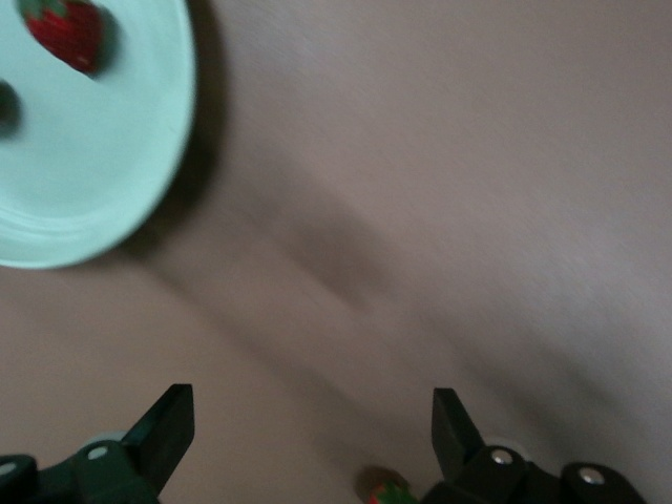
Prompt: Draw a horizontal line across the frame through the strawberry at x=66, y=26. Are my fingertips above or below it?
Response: below

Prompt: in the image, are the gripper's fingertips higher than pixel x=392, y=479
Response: yes

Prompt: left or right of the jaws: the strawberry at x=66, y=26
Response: left

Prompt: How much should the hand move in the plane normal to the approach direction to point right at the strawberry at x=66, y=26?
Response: left 4.4 in and up 6.4 in

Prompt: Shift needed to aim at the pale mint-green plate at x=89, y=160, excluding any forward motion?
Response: left 4.8 in and up 4.3 in

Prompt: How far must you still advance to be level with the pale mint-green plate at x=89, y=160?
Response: about 2.4 in

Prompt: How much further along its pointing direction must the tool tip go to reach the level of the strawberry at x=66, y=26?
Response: about 1.2 in

